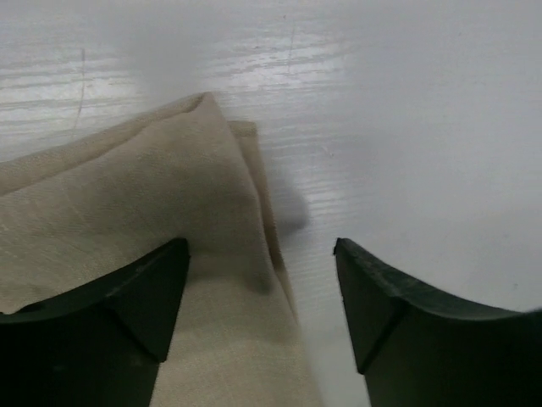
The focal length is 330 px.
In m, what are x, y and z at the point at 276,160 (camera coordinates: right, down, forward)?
(0.001, -0.022, 0.151)

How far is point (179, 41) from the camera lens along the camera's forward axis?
0.409ft

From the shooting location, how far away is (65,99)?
0.12 meters

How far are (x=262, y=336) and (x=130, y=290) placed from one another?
0.349ft

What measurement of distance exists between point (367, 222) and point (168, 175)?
104mm

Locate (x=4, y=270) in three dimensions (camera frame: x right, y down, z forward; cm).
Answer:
(-10.2, 2.3, 12.4)

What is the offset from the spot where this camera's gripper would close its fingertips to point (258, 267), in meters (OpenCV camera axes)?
(-0.001, 0.012, 0.010)

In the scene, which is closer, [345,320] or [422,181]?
[345,320]

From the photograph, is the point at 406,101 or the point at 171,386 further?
the point at 406,101

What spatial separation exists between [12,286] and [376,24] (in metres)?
0.18

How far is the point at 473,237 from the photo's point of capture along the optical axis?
201 millimetres

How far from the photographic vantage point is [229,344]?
0.17 metres

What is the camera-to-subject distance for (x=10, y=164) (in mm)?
122

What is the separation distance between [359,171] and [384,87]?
0.132 feet

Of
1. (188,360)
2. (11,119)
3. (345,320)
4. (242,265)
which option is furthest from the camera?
(242,265)

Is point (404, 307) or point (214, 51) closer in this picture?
point (404, 307)

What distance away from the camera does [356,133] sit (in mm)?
157

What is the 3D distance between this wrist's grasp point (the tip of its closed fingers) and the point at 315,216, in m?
0.03

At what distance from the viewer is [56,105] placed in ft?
0.40

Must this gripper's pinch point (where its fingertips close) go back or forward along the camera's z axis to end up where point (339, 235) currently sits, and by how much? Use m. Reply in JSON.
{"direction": "forward", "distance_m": 0.023}

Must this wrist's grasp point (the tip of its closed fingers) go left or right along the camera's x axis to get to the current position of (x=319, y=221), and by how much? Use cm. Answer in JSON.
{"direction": "right", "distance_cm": 2.9}

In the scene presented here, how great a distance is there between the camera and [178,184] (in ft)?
0.43

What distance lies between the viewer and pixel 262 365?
184mm

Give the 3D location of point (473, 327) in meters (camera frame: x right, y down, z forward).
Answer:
(0.020, 0.012, 0.032)

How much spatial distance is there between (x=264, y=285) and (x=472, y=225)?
5.16 inches

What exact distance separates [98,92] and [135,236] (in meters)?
0.06

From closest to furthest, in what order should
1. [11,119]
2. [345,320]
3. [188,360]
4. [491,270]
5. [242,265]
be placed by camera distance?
[345,320] < [188,360] < [11,119] < [242,265] < [491,270]
